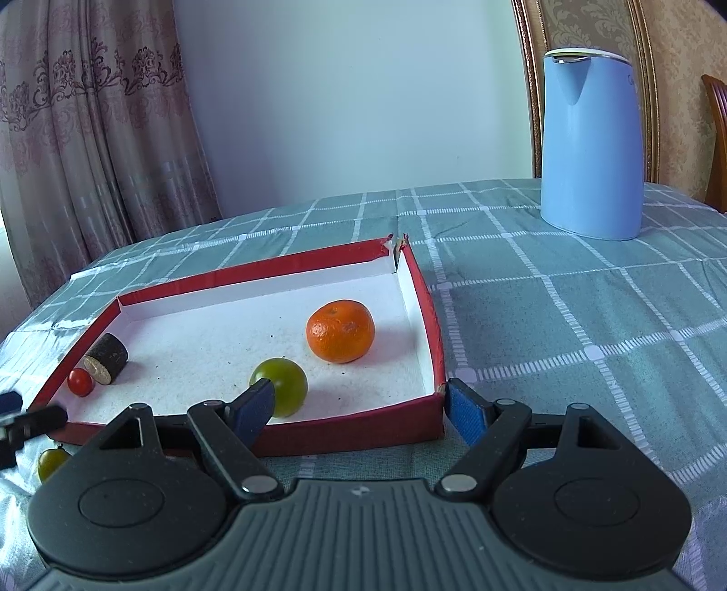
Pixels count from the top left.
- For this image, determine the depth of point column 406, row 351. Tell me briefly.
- 8.7in or so.
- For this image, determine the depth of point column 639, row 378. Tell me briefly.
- 6.1in or so.
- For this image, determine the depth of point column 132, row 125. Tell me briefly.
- 34.3in or so.
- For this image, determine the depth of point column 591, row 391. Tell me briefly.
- 6.3in or so.
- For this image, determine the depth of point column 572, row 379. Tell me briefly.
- 6.8in or so.
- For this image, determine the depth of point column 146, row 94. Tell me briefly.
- 35.5in or so.
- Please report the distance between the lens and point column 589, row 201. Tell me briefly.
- It's about 12.5in away.
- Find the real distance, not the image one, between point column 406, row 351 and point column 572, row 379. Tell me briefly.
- 4.3in or so.
